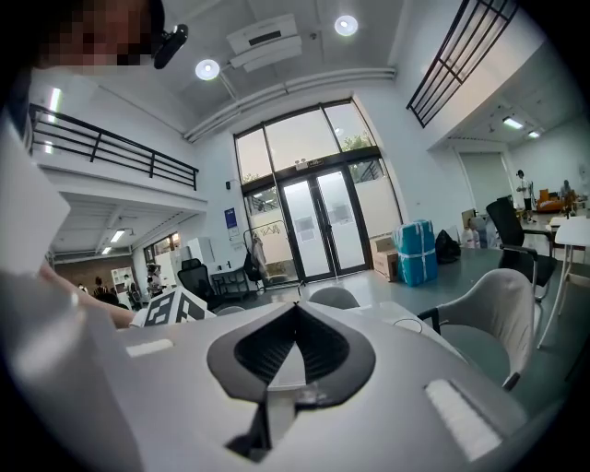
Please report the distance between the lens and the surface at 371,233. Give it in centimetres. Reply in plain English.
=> Along the camera's viewing axis, the surface at 371,233 is 275.5 centimetres out.
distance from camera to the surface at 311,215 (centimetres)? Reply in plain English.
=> In this image, the depth of the surface at 311,215 is roughly 296.1 centimetres.
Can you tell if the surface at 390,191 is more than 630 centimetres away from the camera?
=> no
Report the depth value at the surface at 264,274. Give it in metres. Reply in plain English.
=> The camera is separated from the surface at 264,274 by 2.905 metres.
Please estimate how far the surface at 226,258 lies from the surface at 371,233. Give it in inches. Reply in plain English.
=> The surface at 226,258 and the surface at 371,233 are 129.8 inches apart.
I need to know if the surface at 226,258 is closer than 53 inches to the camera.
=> no
